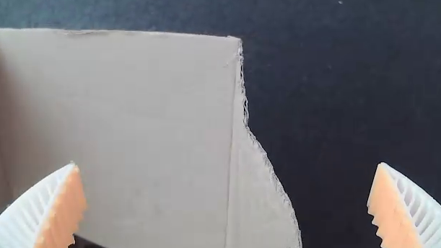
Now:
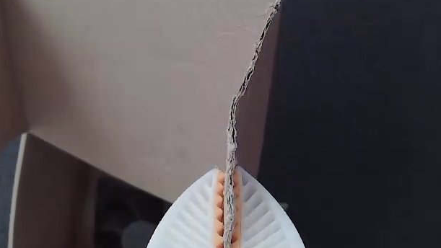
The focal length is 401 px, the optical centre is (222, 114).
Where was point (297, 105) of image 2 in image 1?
[284, 173]
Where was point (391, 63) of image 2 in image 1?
[378, 124]
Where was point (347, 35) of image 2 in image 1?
[333, 99]
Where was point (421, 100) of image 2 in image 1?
[409, 160]
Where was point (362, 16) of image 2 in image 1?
[348, 78]
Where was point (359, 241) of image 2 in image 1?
out of view
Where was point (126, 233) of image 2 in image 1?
out of view
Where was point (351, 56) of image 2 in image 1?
[337, 121]
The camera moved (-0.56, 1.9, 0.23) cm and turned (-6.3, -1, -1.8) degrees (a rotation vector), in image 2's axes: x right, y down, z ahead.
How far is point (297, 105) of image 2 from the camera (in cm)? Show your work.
Same point in image 1: (284, 173)
Lens distortion: small
With the camera's turn undone = (284, 173) rotated by (6.3, 1, 1.8) degrees = (289, 131)
Parallax in y = 131 - 105 = 26 px
Pixels from centre = 131 - 114 = 17 px
Depth = (focal length * move down - pixels from centre * move ahead) / parallax = (401 * 1.9 - 17 * 0.23) / 26 = (761.9 - 3.91) / 26 = 757.99 / 26 = 29.2 cm
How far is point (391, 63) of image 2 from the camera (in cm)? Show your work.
Same point in image 1: (378, 124)
Lens distortion: too large to triangulate
Depth by eye: about 26.3 cm
